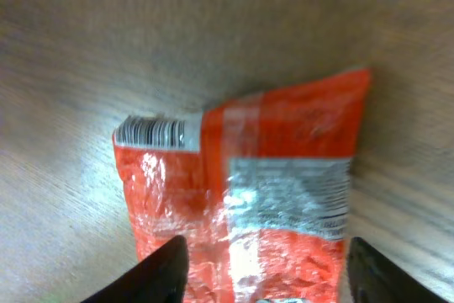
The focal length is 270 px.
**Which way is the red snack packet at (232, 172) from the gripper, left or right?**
Left.

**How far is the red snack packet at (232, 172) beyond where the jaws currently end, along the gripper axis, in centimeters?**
1.4 cm.

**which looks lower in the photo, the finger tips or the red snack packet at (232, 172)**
The finger tips.

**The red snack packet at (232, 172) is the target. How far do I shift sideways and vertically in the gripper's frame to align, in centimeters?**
1.2 cm to the left, 2.3 cm up.

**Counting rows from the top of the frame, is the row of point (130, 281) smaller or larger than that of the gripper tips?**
Larger.

